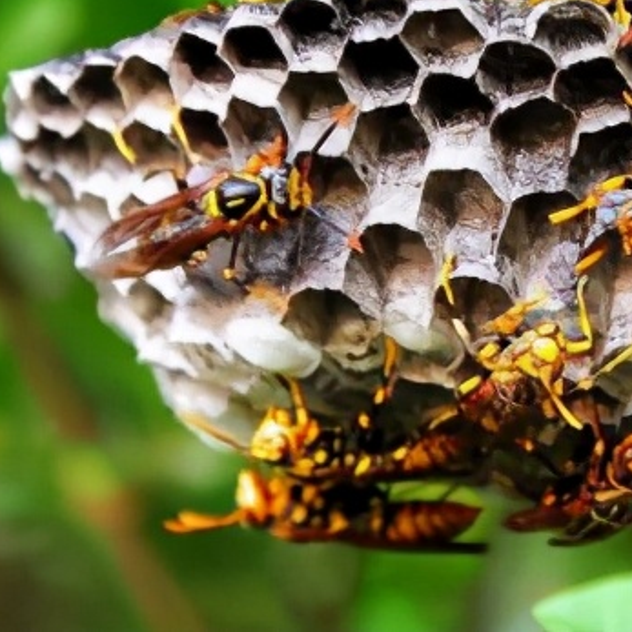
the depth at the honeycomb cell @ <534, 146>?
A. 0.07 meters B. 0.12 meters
B
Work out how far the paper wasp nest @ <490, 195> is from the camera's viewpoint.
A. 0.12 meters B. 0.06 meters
A
